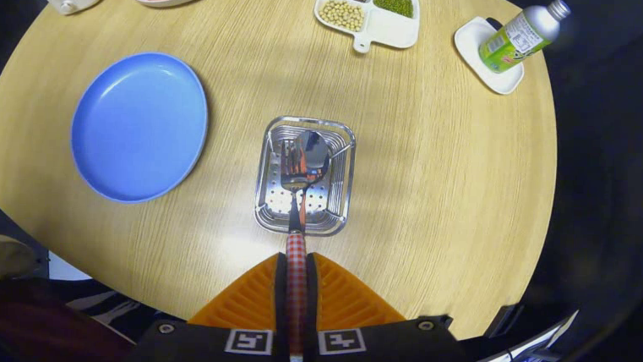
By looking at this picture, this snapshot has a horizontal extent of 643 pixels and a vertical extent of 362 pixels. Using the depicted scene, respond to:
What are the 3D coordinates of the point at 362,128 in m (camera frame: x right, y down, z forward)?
(0.048, -0.069, 0.318)

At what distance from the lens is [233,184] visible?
297mm

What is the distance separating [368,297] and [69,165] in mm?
406

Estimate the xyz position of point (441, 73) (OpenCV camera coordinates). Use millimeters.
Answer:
(173, -166, 335)

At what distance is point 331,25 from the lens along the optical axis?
0.305m

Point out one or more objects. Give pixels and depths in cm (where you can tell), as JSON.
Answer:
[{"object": "wire holder", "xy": [340, 200]}, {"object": "checked handle", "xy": [296, 268], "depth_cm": 13.4}, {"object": "fork", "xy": [293, 162]}, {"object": "table", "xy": [442, 183], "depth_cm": 32.5}, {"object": "bottle", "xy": [522, 36]}]

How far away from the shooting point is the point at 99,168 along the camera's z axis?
0.880 feet

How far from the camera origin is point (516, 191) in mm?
339

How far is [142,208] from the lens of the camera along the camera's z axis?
28.0cm

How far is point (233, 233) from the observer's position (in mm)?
293

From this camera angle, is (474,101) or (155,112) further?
(474,101)

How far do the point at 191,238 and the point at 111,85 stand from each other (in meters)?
0.258

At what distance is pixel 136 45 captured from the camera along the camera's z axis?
28.8cm

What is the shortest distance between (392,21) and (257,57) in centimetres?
19.7

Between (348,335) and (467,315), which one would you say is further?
(467,315)

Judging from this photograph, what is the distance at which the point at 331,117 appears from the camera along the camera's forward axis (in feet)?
1.034

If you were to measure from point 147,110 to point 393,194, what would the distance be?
0.322 metres
